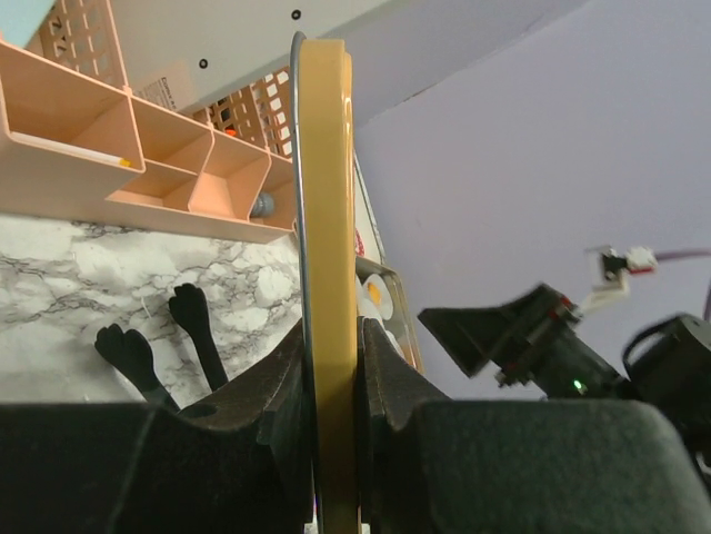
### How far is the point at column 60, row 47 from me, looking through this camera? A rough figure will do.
roughly 13 inches

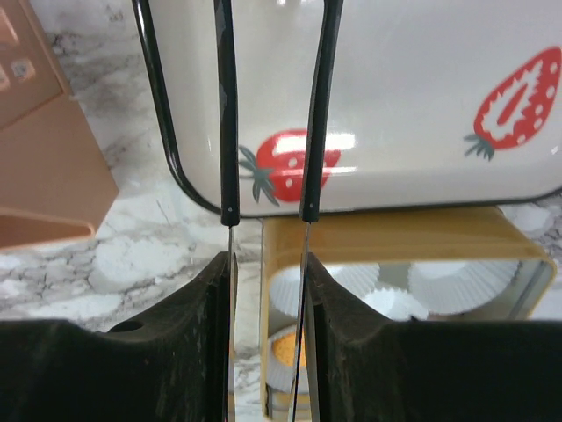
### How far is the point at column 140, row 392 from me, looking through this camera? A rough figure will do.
roughly 2 inches

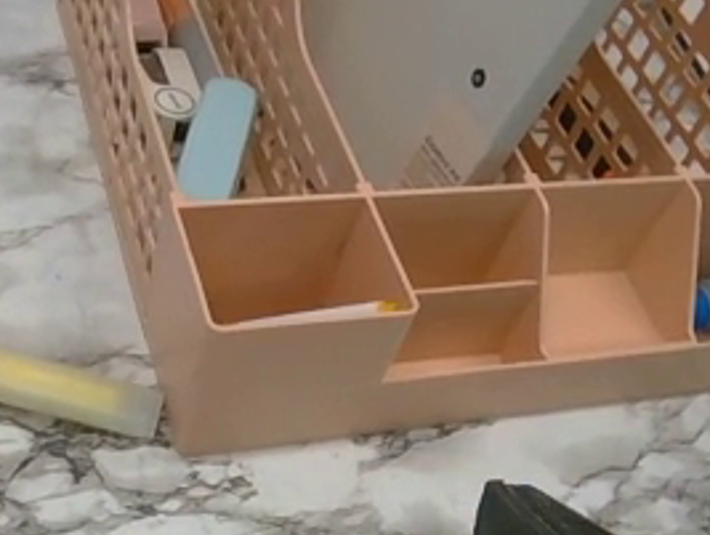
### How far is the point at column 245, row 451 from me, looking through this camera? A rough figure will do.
roughly 17 inches

